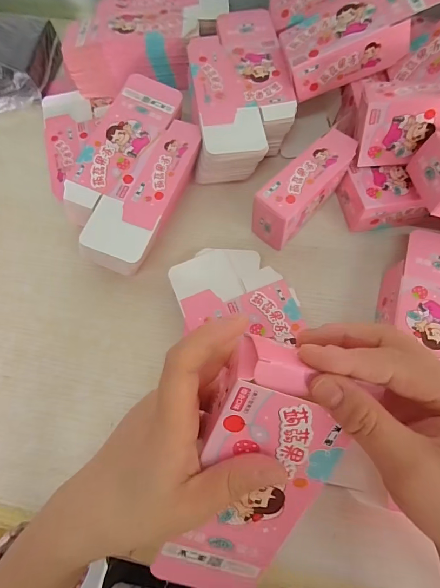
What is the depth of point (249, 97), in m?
0.414
